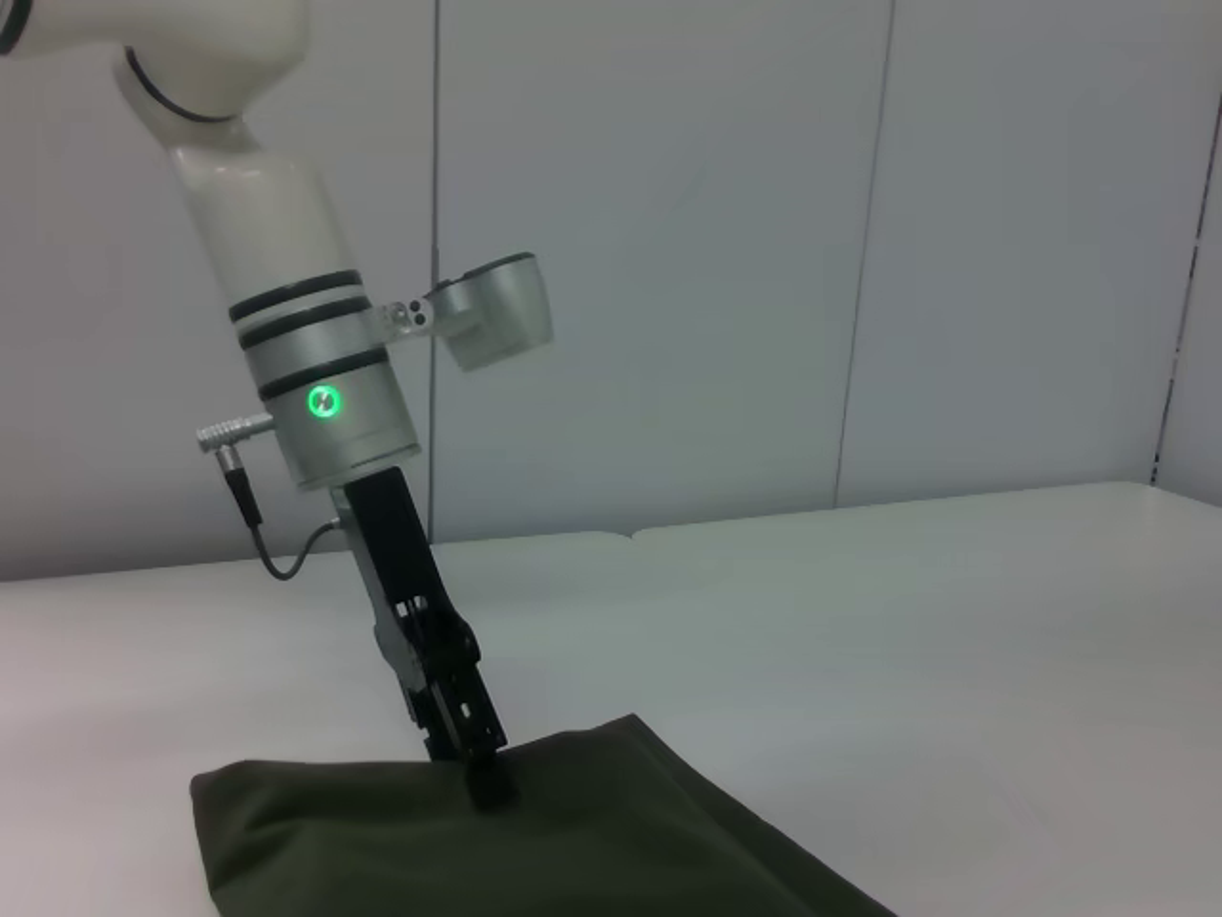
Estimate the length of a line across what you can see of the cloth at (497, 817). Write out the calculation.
Actual size ≈ 24.8 cm
Opposite edges: (195, 817), (758, 817)
Apparent size = 758 - 195 = 563 px
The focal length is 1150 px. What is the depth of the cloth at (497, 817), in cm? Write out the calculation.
Distance = focal length * actual size / apparent size = 1150 * 24.8 / 563 = 50.7 cm
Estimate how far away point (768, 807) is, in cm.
54.9
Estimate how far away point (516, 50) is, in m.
0.856
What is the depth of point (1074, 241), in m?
1.106
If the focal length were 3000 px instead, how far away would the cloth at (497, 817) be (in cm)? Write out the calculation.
Distance = focal length * actual size / apparent size = 3000 * 24.8 / 563 = 132.1 cm
